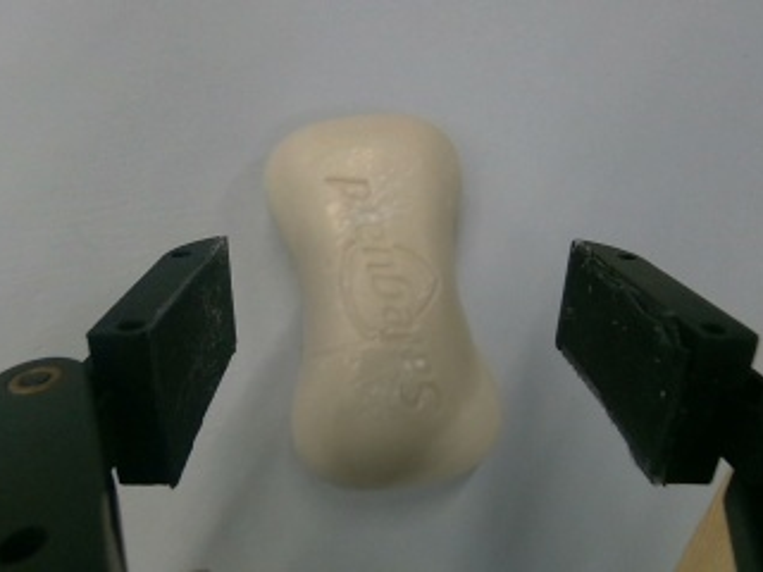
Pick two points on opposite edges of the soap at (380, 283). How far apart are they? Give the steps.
Real size ≈ 8.9 cm
Endpoints: (362, 118), (403, 485)
Size in the image = √((403 − 362)² + (485 − 118)²) = 369 px
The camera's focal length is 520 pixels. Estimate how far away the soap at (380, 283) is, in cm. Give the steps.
Depth = focal length × real size / size in the image = 520 × 8.9 / 369 = 12.5 cm
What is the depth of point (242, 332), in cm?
14.8
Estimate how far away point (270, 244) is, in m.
0.151
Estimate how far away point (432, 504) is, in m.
0.143
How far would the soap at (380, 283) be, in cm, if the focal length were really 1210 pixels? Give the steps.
Depth = focal length × real size / size in the image = 1210 × 8.9 / 369 = 29.2 cm
